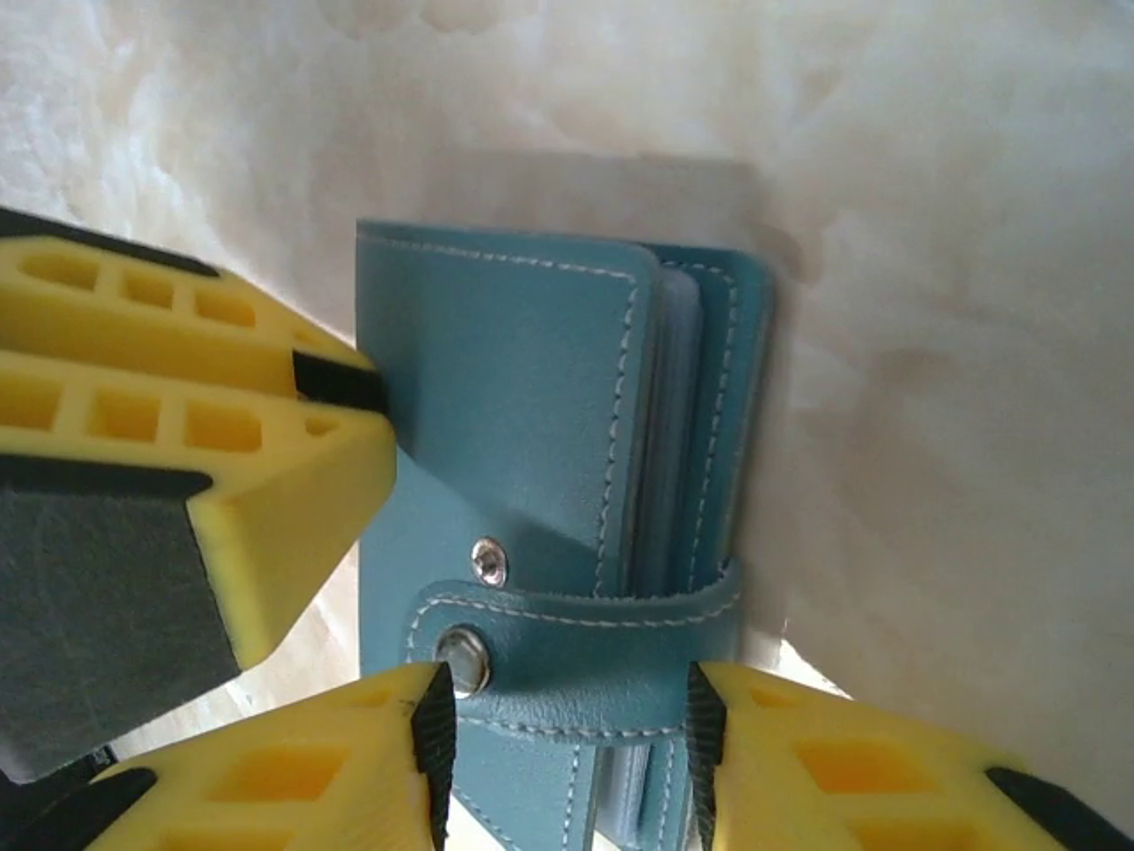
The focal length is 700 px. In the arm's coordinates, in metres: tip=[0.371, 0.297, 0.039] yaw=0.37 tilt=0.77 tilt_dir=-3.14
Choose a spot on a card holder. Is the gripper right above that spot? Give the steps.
Card holder: at (514, 390)
Where the gripper would land: (571, 696)
Offset right in the image ~ -0.016 m
Offset up in the image ~ 0.039 m
Image right, in the arm's axes = (cos(yaw), sin(yaw)) = (cos(0.37), sin(0.37)) = (0.932, 0.362)
Image up, in the arm's axes = (-sin(yaw), cos(yaw)) = (-0.362, 0.932)
Move = offset right * image right + offset up * image up = -0.016 * (0.932, 0.362) + 0.039 * (-0.362, 0.932) = (-0.029, 0.031) m
New position = tip + move = (0.371, 0.297) + (-0.029, 0.031) = (0.342, 0.328) m
Distance to move = sqrt((-0.029)**2 + 0.031**2) = 0.042 m
Lined up (within 0.02 m)? 0.042 >= 0.02, so no
